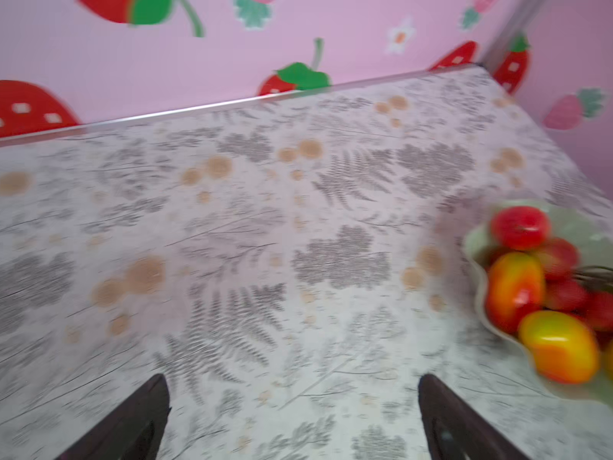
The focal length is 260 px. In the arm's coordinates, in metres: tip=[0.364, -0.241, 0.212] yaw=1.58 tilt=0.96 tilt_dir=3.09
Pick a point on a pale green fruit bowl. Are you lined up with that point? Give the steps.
Pale green fruit bowl: at (573, 227)
Where the gripper would land if it went straight down: (275, 389)
Offset right in the picture ≈ 0.373 m
Offset up in the picture ≈ 0.168 m
Picture right, in the arm's axes = (cos(yaw), sin(yaw)) = (cos(1.58), sin(1.58)) = (-0.009, 1.000)
Picture up, in the arm's axes = (-sin(yaw), cos(yaw)) = (-1.000, -0.009)
Move = offset right * picture right + offset up * picture up = 0.373 * (-0.009, 1.000) + 0.168 * (-1.000, -0.009) = (-0.171, 0.371) m
Target = tip + move = (0.364, -0.241) + (-0.171, 0.371) = (0.193, 0.130) m
Distance to move = sqrt((-0.171)^2 + 0.371^2) = 0.409 m
Lined up (within 0.02 m)? 0.409 >= 0.02, so no
